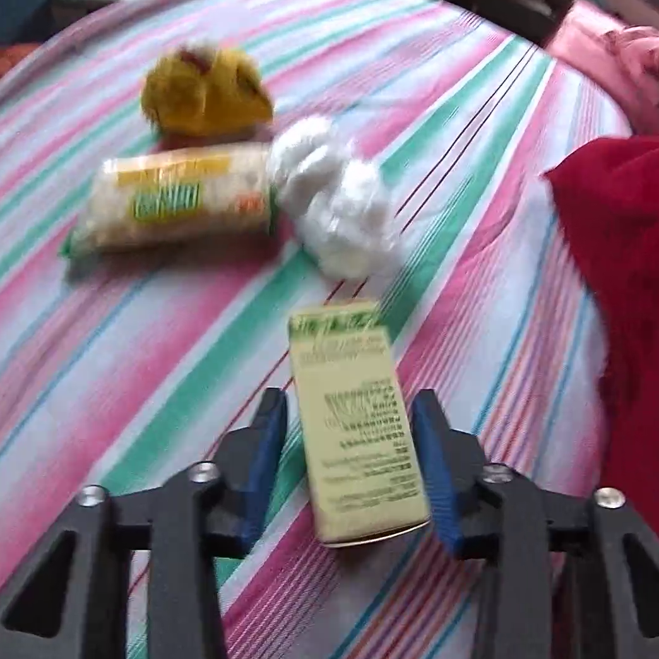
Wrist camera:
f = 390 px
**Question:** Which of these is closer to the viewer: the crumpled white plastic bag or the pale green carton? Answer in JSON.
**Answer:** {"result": "pale green carton"}

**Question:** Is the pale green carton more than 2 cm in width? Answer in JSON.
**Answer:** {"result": true}

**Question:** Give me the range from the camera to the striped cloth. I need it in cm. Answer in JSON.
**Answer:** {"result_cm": 13}

